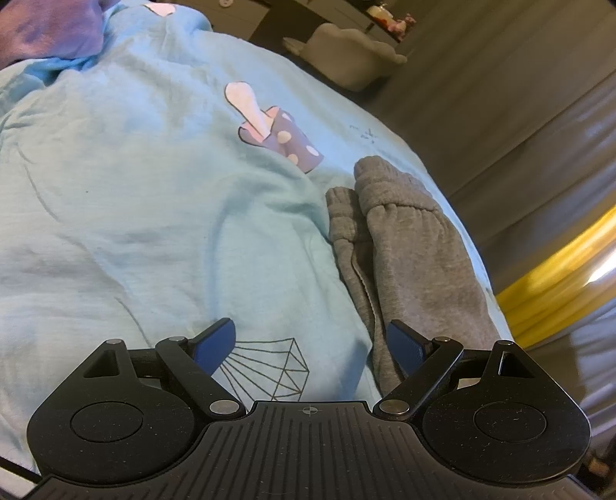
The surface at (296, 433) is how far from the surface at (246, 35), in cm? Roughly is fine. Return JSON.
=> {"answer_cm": 149}
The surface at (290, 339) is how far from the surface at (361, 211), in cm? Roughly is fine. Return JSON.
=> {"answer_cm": 13}
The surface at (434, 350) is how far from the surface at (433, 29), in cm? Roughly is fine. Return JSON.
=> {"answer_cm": 182}
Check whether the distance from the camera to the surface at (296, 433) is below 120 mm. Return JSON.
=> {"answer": true}
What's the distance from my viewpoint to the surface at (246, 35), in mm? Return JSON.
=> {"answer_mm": 1039}
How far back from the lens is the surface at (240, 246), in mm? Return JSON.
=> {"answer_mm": 178}
